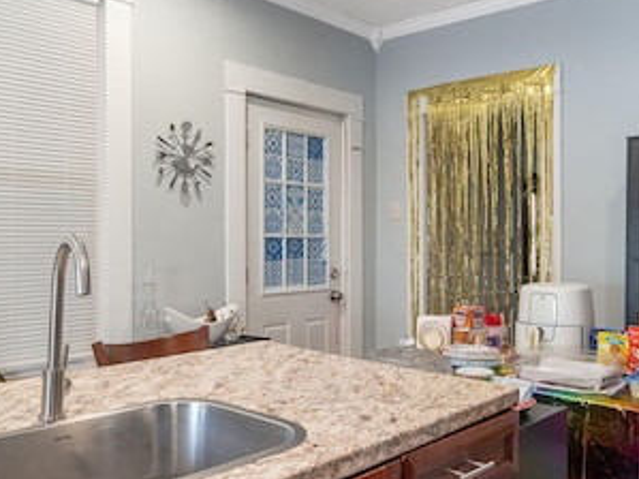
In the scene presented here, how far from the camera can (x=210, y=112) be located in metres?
3.43

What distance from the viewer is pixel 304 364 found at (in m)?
1.70

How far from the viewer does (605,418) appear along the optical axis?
6.53 feet

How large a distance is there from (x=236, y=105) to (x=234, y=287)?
0.97m

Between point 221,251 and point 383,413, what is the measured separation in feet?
7.70

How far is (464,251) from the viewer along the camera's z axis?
3886 mm

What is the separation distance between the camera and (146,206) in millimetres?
3164

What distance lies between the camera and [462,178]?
3.90 m

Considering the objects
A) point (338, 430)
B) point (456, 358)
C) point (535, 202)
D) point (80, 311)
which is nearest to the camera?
point (338, 430)

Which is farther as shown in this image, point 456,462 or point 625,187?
point 625,187

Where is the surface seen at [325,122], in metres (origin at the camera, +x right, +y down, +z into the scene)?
(0.05, -0.73, 4.11)

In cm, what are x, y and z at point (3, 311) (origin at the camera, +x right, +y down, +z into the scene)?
(-129, 30, 276)

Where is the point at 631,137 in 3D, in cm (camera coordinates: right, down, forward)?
(147, -48, 295)

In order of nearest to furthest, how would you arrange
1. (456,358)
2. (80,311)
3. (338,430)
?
1. (338,430)
2. (456,358)
3. (80,311)

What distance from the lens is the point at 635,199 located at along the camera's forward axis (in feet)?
9.60

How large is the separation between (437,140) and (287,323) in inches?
58.2

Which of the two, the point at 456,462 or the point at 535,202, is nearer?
the point at 456,462

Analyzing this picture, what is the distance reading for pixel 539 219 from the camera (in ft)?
11.6

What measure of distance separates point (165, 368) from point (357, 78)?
3.00 meters

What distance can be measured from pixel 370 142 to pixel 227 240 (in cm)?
137

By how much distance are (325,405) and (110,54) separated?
90.7 inches

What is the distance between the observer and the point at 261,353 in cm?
187

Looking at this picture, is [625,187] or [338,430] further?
[625,187]
